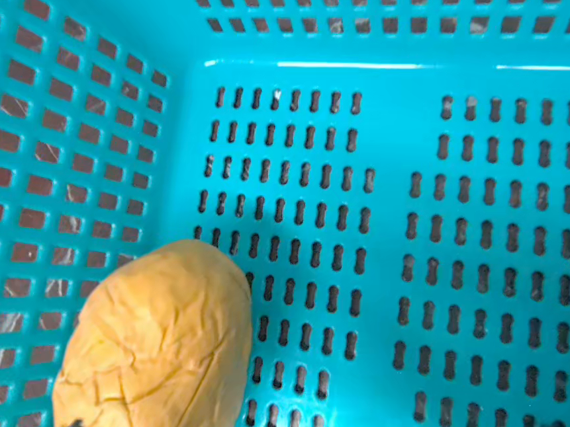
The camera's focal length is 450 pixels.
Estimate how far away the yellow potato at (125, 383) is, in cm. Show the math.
Real size ≈ 5.8 cm
Endpoints: (62, 363), (235, 418)
Size in the image = sqrt((235 - 62)^2 + (418 - 363)^2) = 182 px
Depth = focal length * real size / size in the image = 450 * 5.8 / 182 = 14.3 cm
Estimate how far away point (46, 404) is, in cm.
15.5
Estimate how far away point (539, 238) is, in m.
0.164
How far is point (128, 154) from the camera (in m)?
0.181
